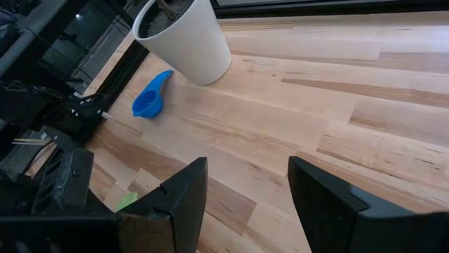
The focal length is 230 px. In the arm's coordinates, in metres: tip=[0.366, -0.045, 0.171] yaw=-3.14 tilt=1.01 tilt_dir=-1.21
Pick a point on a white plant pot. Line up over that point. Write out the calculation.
White plant pot: at (189, 45)
Spot straight below the gripper: (321, 223)
Error right in the picture ≈ -0.122 m
Error up in the picture ≈ 0.244 m
Picture right, in the arm's axes = (cos(yaw), sin(yaw)) = (cos(-3.14), sin(-3.14)) = (-1.000, -0.002)
Picture up, in the arm's axes = (-sin(yaw), cos(yaw)) = (0.002, -1.000)
Move = error right · picture right + error up · picture up = -0.122 · (-1.000, -0.002) + 0.244 · (0.002, -1.000) = (0.122, -0.244) m
Goal = tip + move = (0.366, -0.045) + (0.122, -0.244) = (0.488, -0.289) m
Distance to move = √(0.122² + (-0.244)²) = 0.273 m
Lined up before moving (within 0.02 m)? 0.273 ≥ 0.02, so no
